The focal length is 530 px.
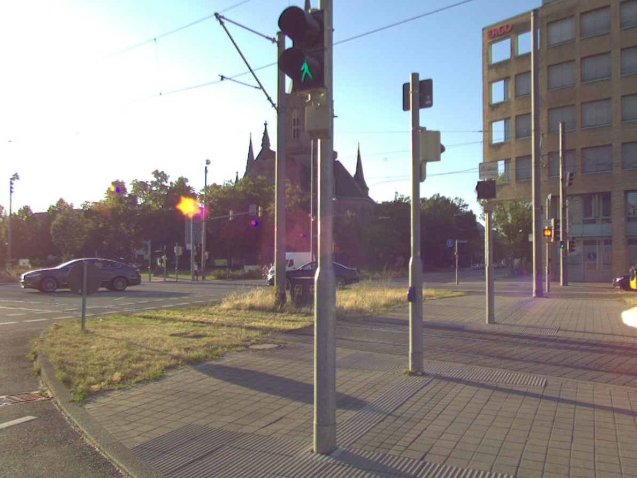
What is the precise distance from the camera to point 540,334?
9.12 metres

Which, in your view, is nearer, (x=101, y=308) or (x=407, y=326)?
(x=407, y=326)

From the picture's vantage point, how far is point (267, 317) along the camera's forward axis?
1275 cm

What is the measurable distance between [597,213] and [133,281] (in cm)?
3849

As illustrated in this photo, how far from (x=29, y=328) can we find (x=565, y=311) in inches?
470

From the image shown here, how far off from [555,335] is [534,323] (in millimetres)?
1709

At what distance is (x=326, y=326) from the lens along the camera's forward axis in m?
10.9

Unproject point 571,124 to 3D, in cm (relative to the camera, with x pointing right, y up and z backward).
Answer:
(2025, 891, -4149)

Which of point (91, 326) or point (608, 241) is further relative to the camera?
point (608, 241)

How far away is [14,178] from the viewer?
231 ft

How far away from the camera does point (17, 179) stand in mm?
70373

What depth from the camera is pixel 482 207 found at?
187ft

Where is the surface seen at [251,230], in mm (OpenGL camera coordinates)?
(-9807, 1166, -80456)

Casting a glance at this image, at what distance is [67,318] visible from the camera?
13134 millimetres

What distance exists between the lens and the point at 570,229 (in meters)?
37.3

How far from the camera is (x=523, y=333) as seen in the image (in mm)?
9373

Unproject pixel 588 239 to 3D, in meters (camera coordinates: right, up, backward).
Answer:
(21.29, -0.01, -40.83)

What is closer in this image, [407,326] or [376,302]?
[407,326]

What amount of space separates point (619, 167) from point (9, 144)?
38.7 meters

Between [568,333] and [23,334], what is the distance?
32.6 ft

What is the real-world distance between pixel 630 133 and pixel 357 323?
119 feet

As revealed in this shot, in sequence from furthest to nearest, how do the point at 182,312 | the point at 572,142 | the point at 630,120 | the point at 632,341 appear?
1. the point at 572,142
2. the point at 630,120
3. the point at 182,312
4. the point at 632,341

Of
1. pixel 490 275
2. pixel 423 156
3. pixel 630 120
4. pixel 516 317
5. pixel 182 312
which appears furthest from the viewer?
pixel 490 275
